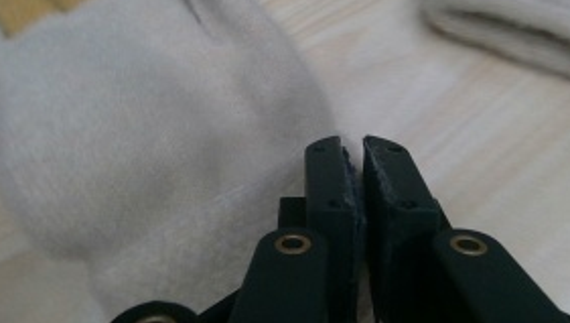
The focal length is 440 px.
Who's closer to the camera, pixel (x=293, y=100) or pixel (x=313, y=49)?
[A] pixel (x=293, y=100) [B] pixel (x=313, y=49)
[A] pixel (x=293, y=100)
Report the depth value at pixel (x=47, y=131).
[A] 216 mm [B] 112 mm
[B] 112 mm
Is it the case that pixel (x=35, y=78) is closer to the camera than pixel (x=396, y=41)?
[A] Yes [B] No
[A] Yes
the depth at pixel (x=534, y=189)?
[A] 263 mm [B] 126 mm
[B] 126 mm
